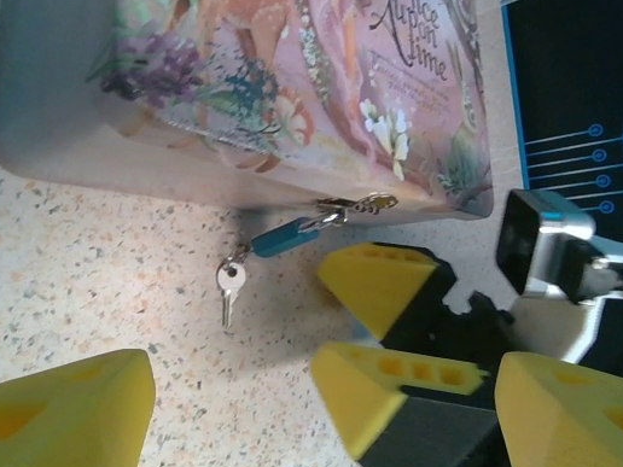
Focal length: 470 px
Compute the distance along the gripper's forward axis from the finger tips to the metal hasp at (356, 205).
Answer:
10.6 centimetres
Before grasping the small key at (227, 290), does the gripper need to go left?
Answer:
Yes
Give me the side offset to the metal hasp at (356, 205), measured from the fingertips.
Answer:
Right: 1.3 centimetres
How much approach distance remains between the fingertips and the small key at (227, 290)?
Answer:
11.3 centimetres
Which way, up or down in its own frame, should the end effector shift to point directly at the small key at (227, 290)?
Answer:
Down
